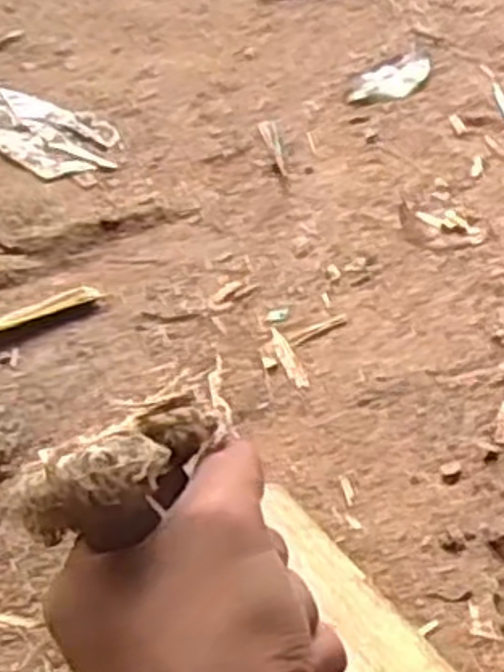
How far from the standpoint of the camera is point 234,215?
585mm

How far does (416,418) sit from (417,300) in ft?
0.262

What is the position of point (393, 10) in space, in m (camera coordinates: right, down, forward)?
(0.105, -0.241, 0.730)

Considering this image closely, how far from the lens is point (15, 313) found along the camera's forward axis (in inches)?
20.92

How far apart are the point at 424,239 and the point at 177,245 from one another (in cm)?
13.9

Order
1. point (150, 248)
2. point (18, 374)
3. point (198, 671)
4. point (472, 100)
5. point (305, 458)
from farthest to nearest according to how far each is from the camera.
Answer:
1. point (472, 100)
2. point (150, 248)
3. point (18, 374)
4. point (305, 458)
5. point (198, 671)

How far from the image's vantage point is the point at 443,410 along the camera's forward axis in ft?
1.564

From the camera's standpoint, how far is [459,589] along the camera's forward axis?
41.3 cm

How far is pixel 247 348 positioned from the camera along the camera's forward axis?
0.506m

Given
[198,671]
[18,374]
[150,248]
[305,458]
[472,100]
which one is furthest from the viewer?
[472,100]

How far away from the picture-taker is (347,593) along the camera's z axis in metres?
0.383

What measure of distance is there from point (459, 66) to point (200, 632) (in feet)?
1.730

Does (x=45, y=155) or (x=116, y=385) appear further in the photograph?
(x=45, y=155)

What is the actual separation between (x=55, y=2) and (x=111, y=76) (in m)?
0.111

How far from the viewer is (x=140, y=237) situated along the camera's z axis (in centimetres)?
57.4

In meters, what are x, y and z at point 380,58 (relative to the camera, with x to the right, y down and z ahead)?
(0.090, -0.193, 0.688)

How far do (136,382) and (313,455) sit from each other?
3.83 inches

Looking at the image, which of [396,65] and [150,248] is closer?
[150,248]

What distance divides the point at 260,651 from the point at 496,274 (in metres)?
0.341

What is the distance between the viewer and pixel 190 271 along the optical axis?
55.2 cm

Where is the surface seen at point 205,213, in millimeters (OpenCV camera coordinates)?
(-27, -72, 586)

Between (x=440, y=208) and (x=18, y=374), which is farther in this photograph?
(x=440, y=208)

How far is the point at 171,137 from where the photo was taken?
2.098 feet
